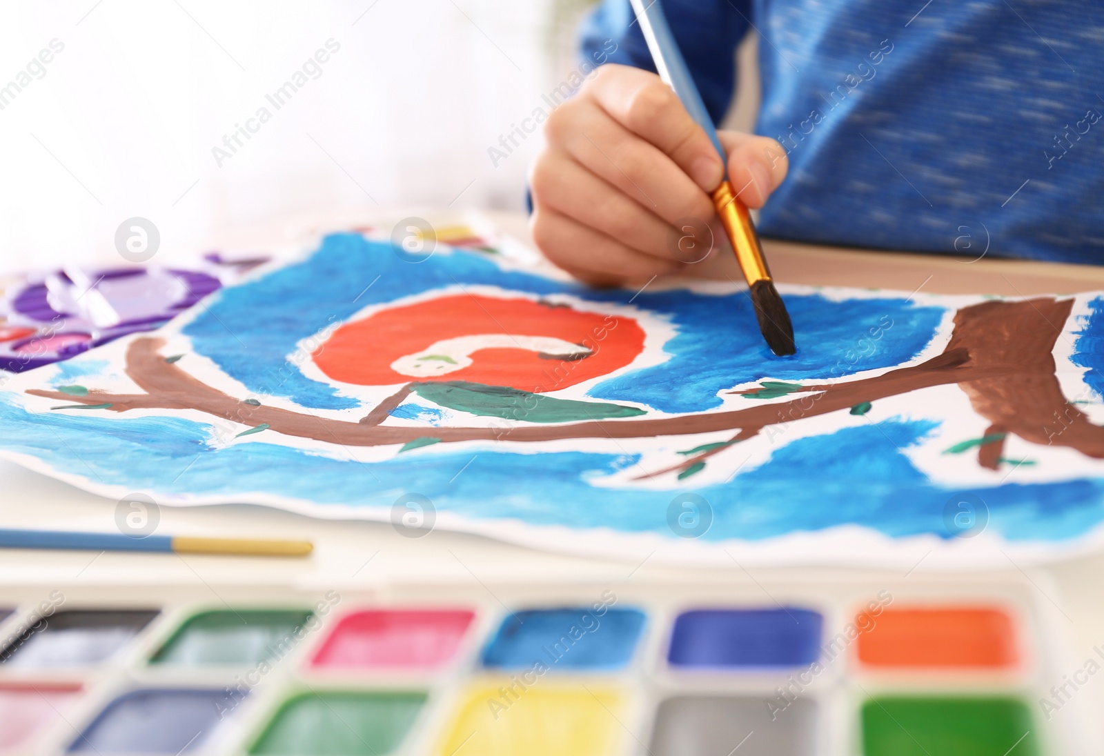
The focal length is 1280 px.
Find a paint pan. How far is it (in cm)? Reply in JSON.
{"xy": [234, 637], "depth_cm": 22.1}
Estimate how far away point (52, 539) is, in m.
0.243
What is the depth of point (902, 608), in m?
0.215
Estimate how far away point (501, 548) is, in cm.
23.4
